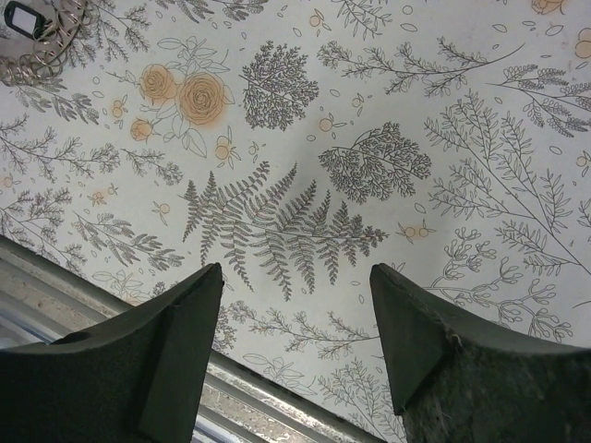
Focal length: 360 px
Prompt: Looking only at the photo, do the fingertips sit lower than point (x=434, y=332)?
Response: no

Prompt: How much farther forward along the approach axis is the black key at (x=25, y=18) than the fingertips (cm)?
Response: 24.4

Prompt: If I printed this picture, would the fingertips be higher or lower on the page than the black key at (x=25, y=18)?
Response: lower

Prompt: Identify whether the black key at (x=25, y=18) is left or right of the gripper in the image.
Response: left

